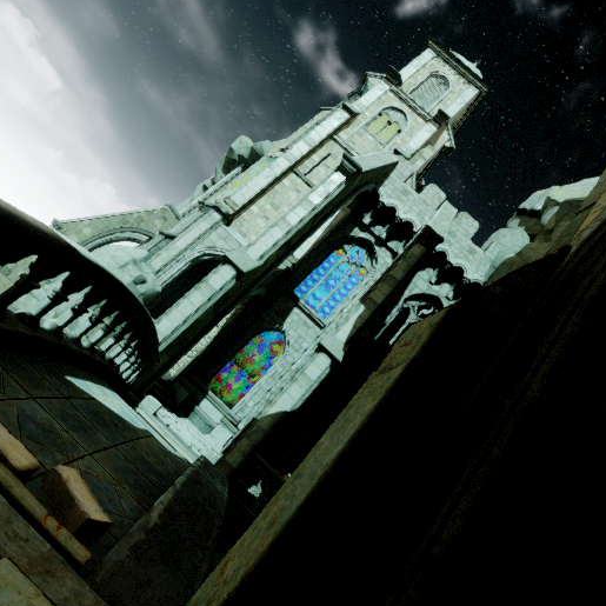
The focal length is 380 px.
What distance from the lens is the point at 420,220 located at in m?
20.2

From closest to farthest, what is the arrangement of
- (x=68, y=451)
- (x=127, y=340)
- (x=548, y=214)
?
(x=68, y=451) → (x=127, y=340) → (x=548, y=214)

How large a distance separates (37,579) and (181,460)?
5715 mm

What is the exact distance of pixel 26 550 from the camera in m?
2.28

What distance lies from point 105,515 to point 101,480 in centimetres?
80

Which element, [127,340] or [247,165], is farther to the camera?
[247,165]

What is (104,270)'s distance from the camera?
17.6 ft

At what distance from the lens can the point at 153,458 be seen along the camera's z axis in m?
5.85

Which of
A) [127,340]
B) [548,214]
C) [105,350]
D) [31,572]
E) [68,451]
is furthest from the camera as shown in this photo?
[548,214]

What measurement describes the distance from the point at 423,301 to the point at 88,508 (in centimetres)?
1908

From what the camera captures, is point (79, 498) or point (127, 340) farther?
point (127, 340)

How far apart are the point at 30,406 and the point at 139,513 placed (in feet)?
5.43

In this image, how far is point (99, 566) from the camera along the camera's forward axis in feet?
8.65

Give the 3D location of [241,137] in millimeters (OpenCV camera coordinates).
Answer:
(-4745, -13037, 29798)

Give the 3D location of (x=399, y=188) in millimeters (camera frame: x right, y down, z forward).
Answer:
(5314, -6271, 20581)

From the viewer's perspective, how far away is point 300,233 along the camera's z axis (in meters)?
15.0

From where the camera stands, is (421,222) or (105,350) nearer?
(105,350)

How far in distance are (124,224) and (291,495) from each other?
2510 centimetres

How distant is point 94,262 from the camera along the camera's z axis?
16.6 feet

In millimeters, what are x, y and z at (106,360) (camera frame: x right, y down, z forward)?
(-4283, 1252, 8315)

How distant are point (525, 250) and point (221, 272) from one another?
50.9ft

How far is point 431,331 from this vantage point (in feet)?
8.99

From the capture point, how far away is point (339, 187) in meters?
14.8
